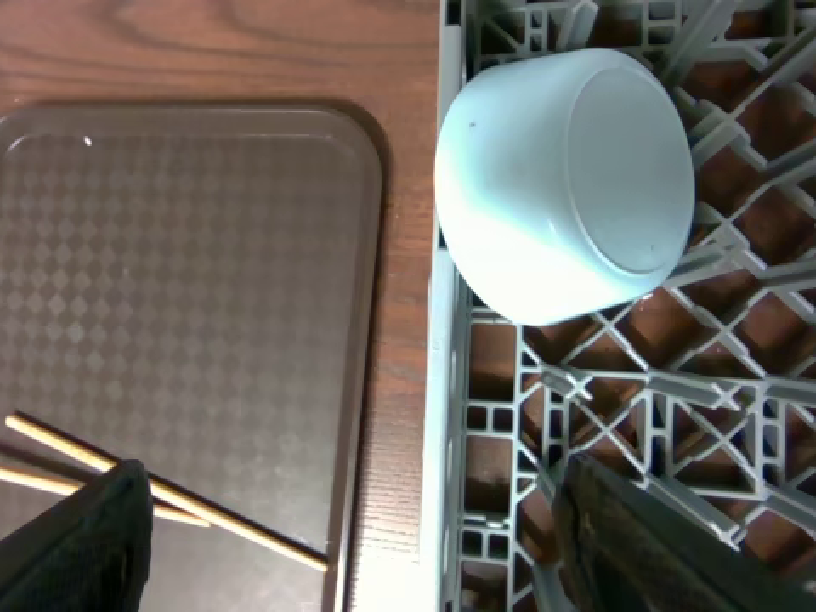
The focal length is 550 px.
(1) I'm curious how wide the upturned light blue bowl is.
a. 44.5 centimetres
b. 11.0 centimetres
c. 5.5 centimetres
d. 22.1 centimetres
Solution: b. 11.0 centimetres
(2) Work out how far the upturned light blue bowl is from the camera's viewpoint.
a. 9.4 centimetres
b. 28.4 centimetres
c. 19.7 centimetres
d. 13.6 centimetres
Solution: c. 19.7 centimetres
